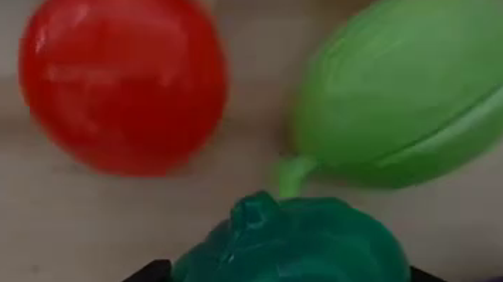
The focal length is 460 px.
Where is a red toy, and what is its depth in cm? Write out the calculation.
Location: (122, 58)
Edges: (55, 141), (195, 1)
Span in the image = sqrt((195 - 55)**2 + (141 - 1)**2) = 198 px
Physical span ~ 4.9 cm
Distance from the camera = focal length * physical span / span in the image = 460 * 4.9 / 198 = 11.4 cm
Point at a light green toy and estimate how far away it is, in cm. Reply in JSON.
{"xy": [427, 75], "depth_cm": 10.5}
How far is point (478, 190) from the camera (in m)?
0.151
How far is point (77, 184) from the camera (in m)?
0.148
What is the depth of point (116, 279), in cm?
15.0
